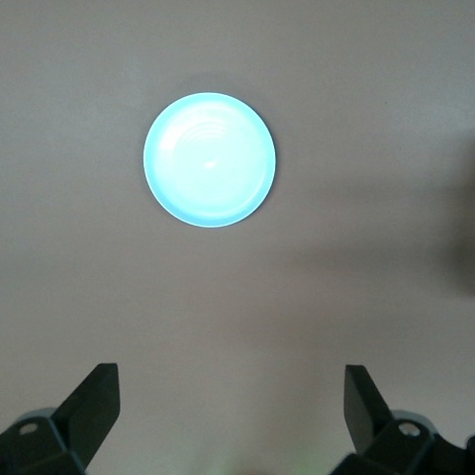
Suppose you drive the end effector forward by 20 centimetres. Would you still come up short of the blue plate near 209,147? Yes.
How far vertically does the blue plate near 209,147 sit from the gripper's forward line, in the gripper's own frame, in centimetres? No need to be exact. Approximately 16 centimetres up.
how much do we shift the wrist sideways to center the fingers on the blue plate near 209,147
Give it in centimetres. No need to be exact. 6 centimetres to the left or so.
